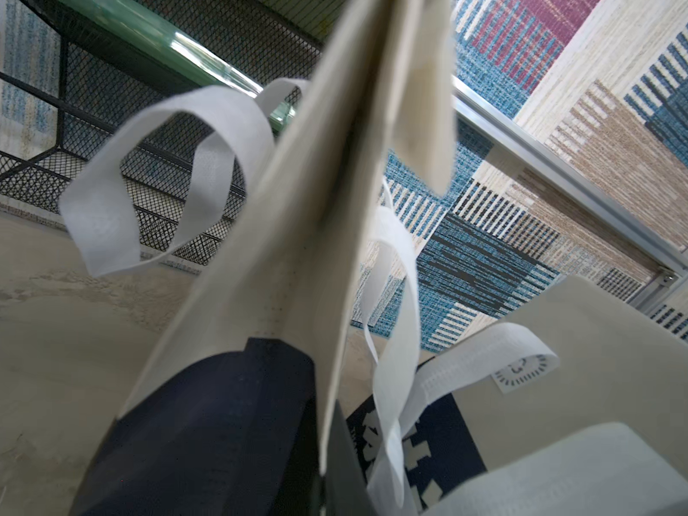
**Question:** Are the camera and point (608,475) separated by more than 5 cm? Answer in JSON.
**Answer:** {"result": true}

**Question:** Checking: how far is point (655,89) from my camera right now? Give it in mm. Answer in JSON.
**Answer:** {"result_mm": 470}

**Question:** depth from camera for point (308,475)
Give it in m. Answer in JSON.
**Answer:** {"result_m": 0.066}

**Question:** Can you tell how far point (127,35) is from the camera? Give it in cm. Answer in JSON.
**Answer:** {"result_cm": 18.5}

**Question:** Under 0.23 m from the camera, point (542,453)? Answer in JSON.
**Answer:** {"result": true}

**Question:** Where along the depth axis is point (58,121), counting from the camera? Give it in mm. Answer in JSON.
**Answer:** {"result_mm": 309}

